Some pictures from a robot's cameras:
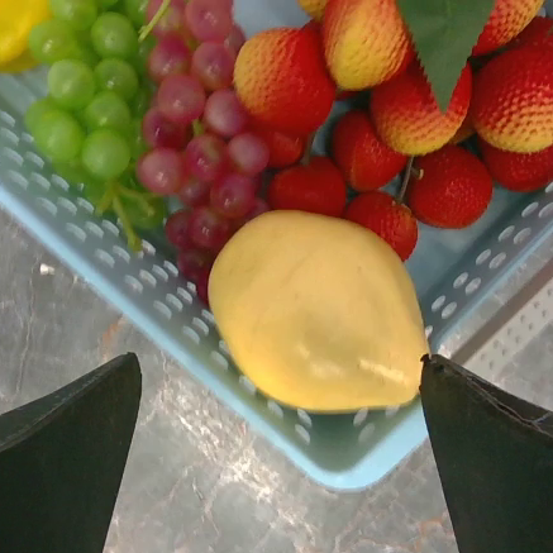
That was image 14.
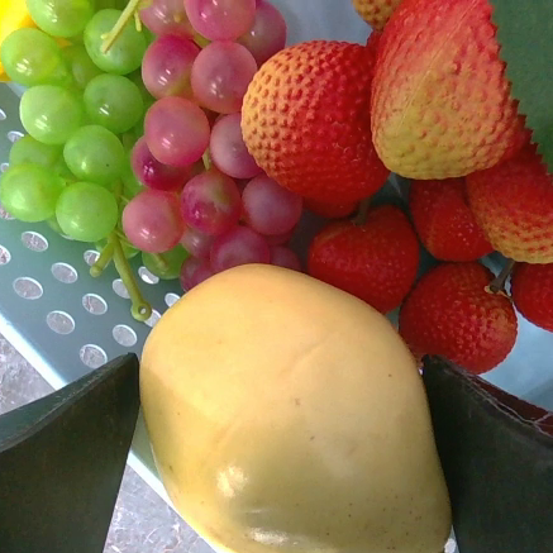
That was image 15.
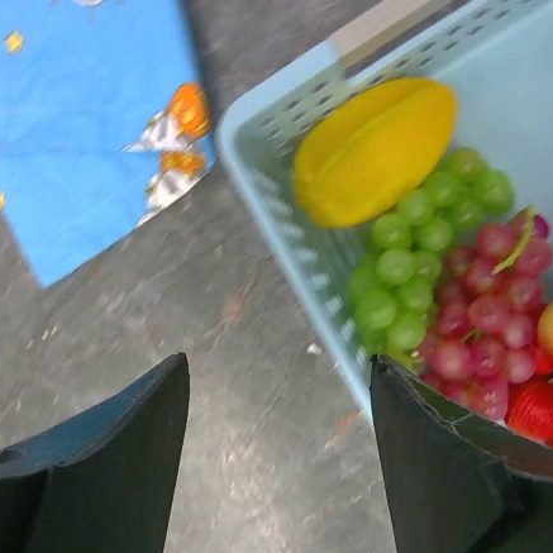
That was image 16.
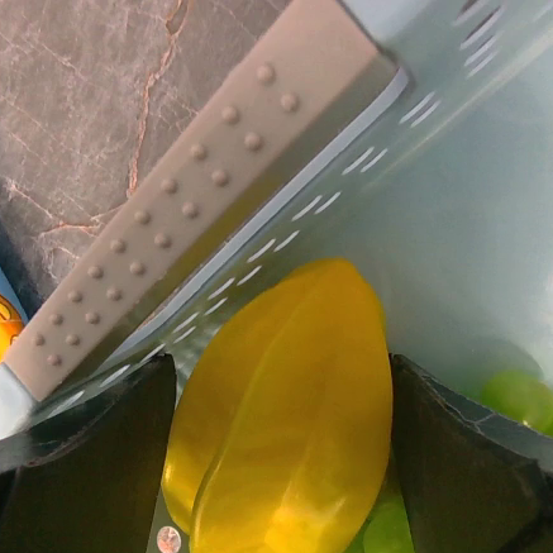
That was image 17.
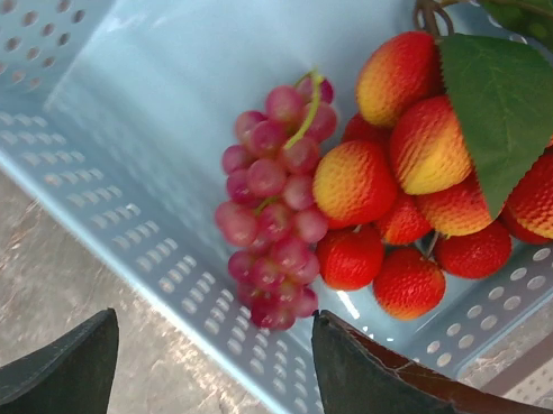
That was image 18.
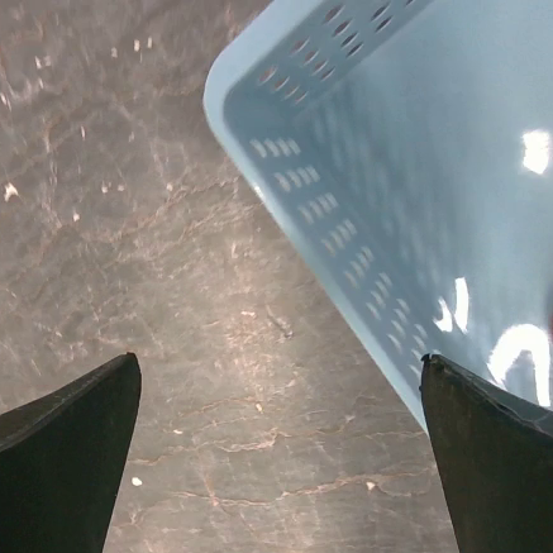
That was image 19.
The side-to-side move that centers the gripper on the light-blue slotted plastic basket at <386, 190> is 0.05 meters right.
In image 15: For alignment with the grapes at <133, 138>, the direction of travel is left.
